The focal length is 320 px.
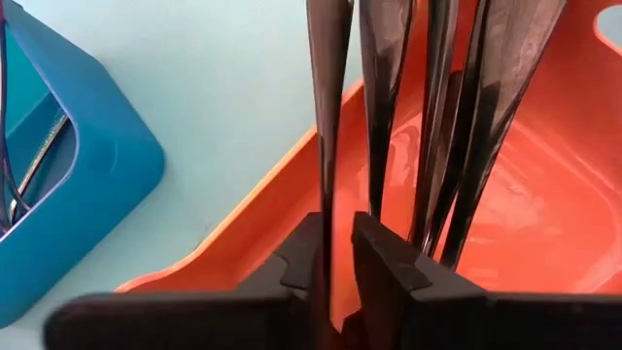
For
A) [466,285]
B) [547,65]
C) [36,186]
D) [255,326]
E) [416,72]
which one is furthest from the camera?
[36,186]

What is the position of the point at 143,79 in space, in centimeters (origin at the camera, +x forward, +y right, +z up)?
(20.1, -10.7, 6.2)

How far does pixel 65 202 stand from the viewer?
0.139m

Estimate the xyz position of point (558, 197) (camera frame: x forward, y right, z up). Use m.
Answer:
(0.139, 0.111, -0.010)

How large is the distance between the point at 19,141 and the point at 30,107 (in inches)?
1.00

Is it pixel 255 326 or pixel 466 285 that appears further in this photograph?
pixel 466 285

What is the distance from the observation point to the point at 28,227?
134mm

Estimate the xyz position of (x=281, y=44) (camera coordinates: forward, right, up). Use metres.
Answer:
(0.182, -0.016, 0.076)

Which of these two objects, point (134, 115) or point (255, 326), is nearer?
point (255, 326)

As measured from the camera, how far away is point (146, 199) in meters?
0.193

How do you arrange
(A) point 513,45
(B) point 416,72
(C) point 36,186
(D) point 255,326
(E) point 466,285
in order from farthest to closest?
(C) point 36,186 > (B) point 416,72 > (A) point 513,45 > (E) point 466,285 > (D) point 255,326

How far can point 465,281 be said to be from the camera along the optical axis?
0.063 meters

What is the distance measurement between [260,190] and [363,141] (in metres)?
0.058

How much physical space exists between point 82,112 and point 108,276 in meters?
0.111

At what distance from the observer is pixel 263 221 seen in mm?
150

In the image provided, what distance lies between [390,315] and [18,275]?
0.615 feet

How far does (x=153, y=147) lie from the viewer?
7.22 inches

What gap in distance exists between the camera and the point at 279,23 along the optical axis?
183 millimetres

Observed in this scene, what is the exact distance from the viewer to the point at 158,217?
0.190m

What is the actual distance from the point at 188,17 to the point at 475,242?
208 millimetres

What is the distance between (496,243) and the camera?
14.3cm

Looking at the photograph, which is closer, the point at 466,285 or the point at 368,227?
the point at 466,285

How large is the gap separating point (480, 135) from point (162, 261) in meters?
0.178
